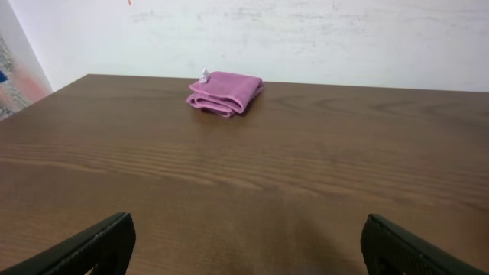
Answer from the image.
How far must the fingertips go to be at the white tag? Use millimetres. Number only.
441

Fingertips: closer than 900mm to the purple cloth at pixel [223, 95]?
yes

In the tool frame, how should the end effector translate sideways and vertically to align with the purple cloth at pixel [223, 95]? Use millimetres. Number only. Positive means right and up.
[-42, -58]

